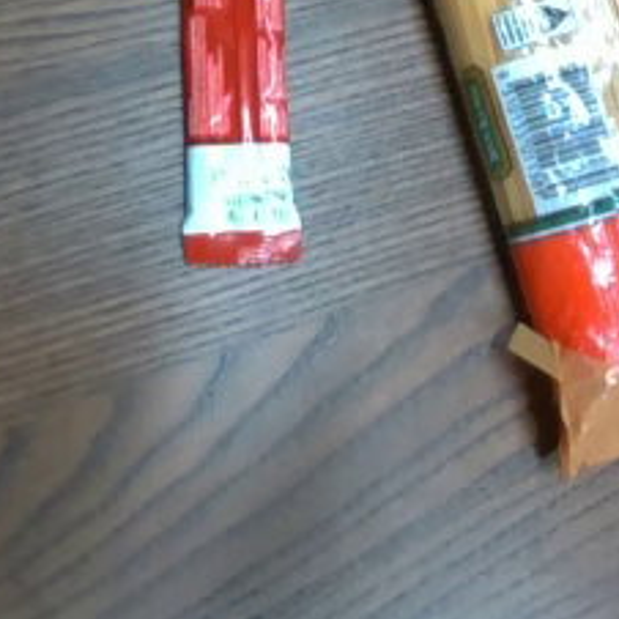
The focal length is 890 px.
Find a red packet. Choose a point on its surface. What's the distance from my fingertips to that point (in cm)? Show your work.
Where the fingertips would meet: pixel (265, 508), depth ≈ 9.5 cm
Red packet: pixel (231, 1), depth ≈ 25.5 cm
Ahead = object depth − fingertip depth = 25.5 − 9.5 = 16.0 cm
Right of the fingertips ≈ -1.1 cm
Down from the fingertips ≈ -8.9 cm
Distance = √(ahead² + right² + down²) = √(16.0² + (-1.1)² + (-8.9)²) = 18.3 cm
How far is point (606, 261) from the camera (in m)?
0.24
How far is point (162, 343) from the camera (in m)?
0.25
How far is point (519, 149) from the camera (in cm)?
25.0
